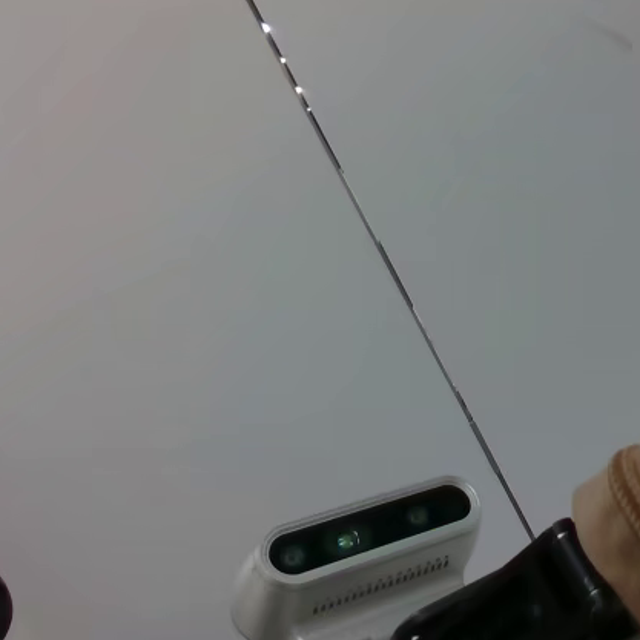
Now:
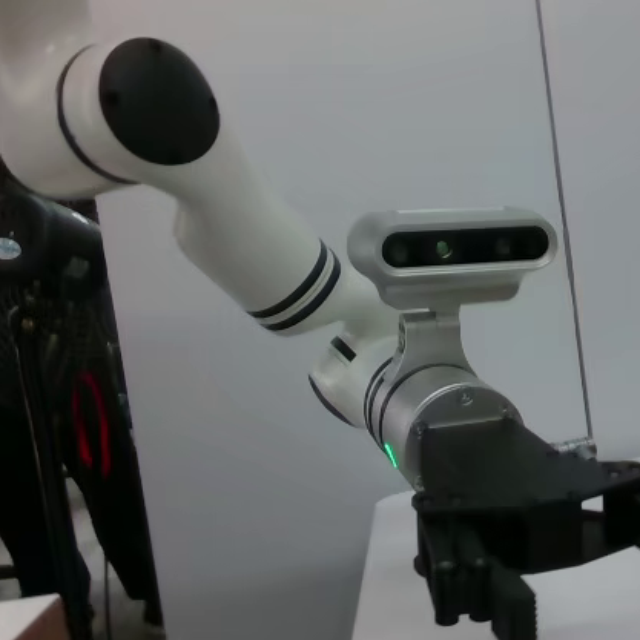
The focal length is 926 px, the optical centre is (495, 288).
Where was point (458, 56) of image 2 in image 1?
[280, 269]
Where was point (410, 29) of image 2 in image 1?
[218, 261]
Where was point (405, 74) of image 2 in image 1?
[231, 310]
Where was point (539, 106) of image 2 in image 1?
[388, 290]
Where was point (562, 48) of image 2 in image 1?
[389, 220]
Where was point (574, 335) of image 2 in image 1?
[515, 513]
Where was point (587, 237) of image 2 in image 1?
[490, 406]
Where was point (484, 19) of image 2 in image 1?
[293, 221]
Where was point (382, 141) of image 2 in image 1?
[233, 389]
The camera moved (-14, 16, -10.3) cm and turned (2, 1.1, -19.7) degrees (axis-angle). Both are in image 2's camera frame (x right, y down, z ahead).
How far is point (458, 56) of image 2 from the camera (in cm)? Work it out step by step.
Match in image 1: (280, 269)
Lens distortion: small
With the camera's turn undone = (280, 269) rotated by (-2, -1.1, 19.7) degrees = (275, 226)
Disparity in x = 275 - 458 = -183 px
Pixels from centre = 275 - 495 = -220 px
Depth = (focal length · move right - pixels from centre · move ahead) / disparity = (926 · (-14) - (-220) · (-10.3)) / (-183) = (-12964 - 2266) / (-183) = -15230 / (-183) = 83.2 cm
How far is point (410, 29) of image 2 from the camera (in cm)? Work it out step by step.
Match in image 1: (218, 261)
Lens distortion: small
With the camera's turn undone = (218, 261) rotated by (-2, -1.1, 19.7) degrees = (219, 197)
Disparity in x = 219 - 410 = -191 px
Pixels from centre = 219 - 495 = -276 px
Depth = (focal length · move right - pixels from centre · move ahead) / disparity = (926 · (-14) - (-276) · (-10.3)) / (-191) = (-12964 - 2842.8) / (-191) = -15806.8 / (-191) = 82.8 cm
